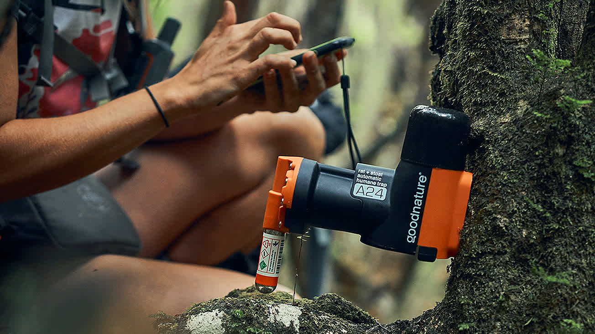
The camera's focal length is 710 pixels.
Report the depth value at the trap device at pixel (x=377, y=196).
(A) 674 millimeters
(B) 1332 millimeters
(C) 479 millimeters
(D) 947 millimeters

A

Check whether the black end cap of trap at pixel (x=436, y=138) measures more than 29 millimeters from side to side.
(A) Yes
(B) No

A

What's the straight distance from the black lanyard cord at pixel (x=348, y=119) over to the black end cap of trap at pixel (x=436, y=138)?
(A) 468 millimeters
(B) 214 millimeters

B

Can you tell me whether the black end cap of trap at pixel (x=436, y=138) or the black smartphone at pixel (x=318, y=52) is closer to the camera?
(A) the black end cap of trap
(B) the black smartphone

A

